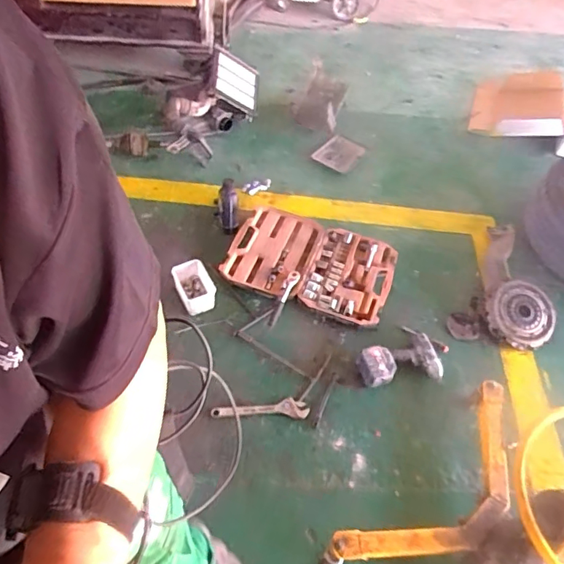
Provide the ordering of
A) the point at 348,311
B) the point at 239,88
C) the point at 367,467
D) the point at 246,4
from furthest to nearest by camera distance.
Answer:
the point at 246,4, the point at 239,88, the point at 348,311, the point at 367,467

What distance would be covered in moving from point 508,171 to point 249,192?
1075 millimetres

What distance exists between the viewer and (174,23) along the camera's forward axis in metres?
2.11

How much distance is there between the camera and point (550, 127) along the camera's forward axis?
2212 millimetres

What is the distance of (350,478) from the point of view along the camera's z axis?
54.03 inches

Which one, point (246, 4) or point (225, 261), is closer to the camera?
point (225, 261)

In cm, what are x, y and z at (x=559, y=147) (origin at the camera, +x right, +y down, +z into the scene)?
(124.2, -60.1, 219.1)

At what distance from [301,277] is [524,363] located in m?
0.80

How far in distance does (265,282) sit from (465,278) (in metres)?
0.72

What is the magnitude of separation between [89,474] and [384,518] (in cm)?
119.4

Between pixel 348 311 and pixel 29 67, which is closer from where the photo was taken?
pixel 29 67

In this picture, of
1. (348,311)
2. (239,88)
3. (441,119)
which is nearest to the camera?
(348,311)

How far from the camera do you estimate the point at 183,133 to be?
6.331 ft

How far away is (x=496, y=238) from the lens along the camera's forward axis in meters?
1.88

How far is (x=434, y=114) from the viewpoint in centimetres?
234.4

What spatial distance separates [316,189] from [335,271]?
18.66 inches

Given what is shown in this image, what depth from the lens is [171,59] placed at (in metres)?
2.28

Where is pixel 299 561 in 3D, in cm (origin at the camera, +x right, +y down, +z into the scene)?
(4.6, 72.9, 127.8)

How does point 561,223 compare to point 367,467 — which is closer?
point 367,467

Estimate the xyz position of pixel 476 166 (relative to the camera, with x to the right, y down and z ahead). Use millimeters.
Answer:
(826, -490, 2080)

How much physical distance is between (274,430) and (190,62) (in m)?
1.72

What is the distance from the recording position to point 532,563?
0.99 m

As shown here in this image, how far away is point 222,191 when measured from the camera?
1.73 m
